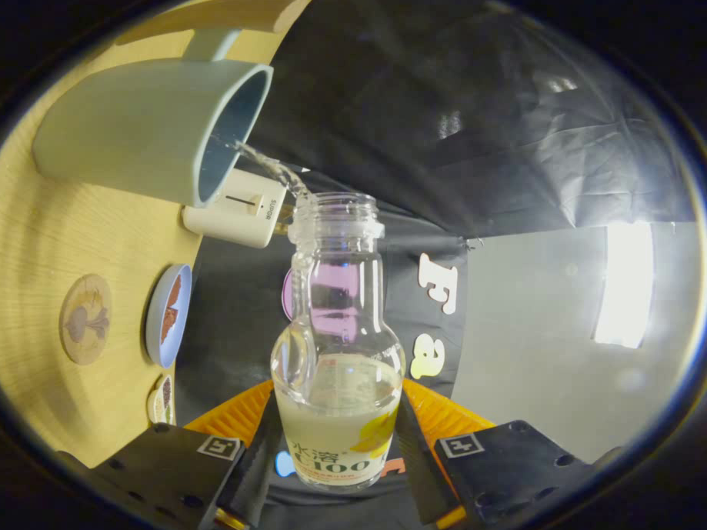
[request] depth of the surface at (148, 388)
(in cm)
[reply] It's 25.3 centimeters away.
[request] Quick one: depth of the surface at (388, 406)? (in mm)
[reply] Somewhere near 93 millimeters.
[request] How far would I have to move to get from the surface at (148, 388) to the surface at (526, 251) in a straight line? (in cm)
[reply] Roughly 200.3 centimeters.
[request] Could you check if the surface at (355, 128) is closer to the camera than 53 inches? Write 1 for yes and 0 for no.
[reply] 1
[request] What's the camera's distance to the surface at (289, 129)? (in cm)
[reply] The camera is 78.3 centimeters from the surface at (289, 129).
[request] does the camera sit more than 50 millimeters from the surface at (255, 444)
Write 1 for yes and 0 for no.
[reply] 1
